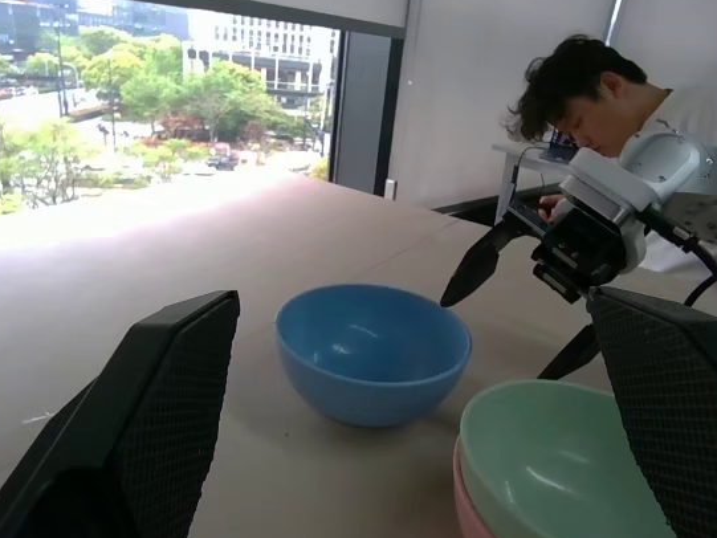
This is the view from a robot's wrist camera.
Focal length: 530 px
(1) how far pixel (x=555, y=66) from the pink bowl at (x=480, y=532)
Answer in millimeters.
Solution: It comes to 859 millimeters.
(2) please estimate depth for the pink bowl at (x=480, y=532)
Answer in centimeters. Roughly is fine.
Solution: 21 centimeters or so.
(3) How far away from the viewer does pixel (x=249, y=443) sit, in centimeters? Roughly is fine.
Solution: Roughly 31 centimeters.
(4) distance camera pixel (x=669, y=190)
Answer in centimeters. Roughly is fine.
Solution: The depth is 31 centimeters.
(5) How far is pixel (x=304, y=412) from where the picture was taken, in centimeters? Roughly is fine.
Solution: It's 34 centimeters away.
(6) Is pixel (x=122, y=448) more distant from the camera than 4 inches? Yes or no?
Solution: No
